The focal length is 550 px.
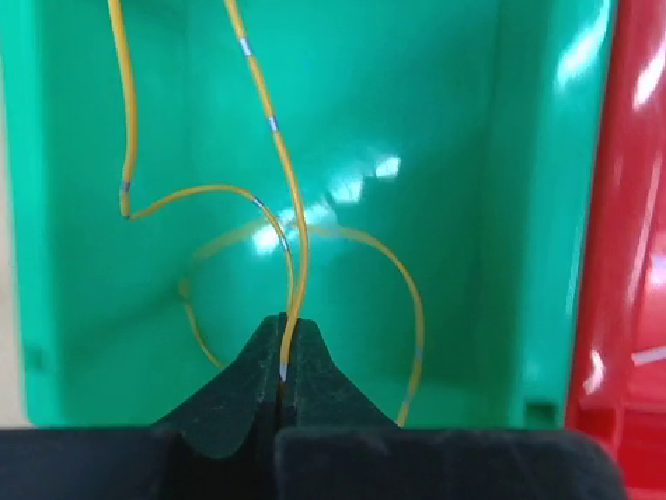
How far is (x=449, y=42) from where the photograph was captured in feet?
0.549

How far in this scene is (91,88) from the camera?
129 mm

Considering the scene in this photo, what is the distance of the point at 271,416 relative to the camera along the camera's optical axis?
8.2cm

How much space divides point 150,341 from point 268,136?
7.5cm

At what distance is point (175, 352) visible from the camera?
0.593 ft

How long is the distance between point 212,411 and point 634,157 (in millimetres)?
80

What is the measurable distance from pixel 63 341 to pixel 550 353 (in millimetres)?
107

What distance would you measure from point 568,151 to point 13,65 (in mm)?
108

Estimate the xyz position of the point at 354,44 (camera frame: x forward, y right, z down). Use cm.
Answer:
(17.1, 0.6, -6.4)

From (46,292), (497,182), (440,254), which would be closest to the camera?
(46,292)

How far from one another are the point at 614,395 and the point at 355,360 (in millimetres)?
99

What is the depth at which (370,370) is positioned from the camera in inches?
7.44

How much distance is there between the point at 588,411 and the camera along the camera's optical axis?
103 mm

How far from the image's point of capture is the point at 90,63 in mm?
128

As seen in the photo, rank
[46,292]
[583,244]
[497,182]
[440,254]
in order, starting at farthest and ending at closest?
[440,254] > [497,182] > [46,292] > [583,244]

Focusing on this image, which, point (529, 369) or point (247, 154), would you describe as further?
point (247, 154)

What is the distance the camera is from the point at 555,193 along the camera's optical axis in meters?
0.097

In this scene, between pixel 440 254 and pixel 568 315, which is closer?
pixel 568 315

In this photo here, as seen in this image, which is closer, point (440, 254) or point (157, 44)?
point (157, 44)

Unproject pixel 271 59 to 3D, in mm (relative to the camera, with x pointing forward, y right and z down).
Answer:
(176, -20, -61)

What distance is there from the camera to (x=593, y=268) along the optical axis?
9.8 centimetres

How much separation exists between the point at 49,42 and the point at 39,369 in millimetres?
73

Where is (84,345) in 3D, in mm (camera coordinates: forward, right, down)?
(135, -63, 24)
